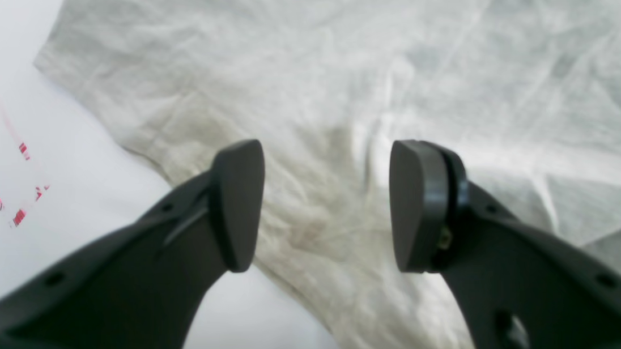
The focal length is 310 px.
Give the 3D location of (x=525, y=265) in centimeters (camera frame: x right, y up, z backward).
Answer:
(4.4, -1.9, -6.0)

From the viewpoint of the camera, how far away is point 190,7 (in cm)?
20.0

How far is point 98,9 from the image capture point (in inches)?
8.76

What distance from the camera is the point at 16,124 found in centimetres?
27.1

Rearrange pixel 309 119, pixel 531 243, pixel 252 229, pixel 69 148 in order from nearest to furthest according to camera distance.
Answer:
pixel 531 243
pixel 252 229
pixel 309 119
pixel 69 148

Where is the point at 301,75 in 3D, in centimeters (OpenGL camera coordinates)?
(-0.5, 5.9, -18.3)

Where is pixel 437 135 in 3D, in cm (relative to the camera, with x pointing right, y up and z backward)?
(6.8, 2.1, -16.1)

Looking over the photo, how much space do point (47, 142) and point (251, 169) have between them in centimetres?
24.5

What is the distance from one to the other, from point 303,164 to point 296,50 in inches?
2.61

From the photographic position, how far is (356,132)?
0.578 feet

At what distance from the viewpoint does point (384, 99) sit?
0.556 ft

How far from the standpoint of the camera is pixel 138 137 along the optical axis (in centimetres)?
22.7

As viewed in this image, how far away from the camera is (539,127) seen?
0.142 m

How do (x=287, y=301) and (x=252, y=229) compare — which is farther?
(x=287, y=301)

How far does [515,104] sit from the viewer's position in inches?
5.71

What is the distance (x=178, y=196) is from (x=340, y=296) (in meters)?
0.138

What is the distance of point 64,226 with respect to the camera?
0.272m

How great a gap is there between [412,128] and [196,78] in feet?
0.459

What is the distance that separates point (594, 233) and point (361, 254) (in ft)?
0.380

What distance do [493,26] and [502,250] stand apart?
12.6 cm

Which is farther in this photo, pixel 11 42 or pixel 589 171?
pixel 11 42

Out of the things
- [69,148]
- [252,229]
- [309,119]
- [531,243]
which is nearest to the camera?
[531,243]

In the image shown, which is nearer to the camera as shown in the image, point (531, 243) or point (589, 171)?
point (531, 243)
